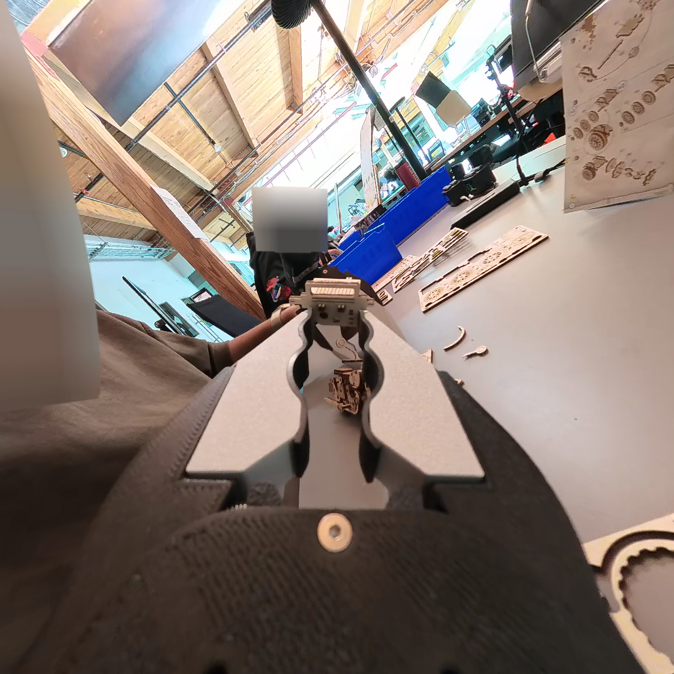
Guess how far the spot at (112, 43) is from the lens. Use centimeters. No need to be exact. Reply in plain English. In this image, the depth of the spot at (112, 43) is roughly 181 centimeters.
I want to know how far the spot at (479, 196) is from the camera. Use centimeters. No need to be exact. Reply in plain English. In this image, the depth of the spot at (479, 196) is roughly 72 centimeters.
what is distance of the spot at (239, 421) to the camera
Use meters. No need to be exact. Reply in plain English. The range from the camera to the spot at (239, 421) is 0.07 meters.
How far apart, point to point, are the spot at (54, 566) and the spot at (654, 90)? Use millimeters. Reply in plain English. Taking depth into account, the spot at (54, 566) and the spot at (654, 90) are 556 millimeters apart.
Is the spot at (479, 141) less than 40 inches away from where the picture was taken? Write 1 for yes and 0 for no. 0
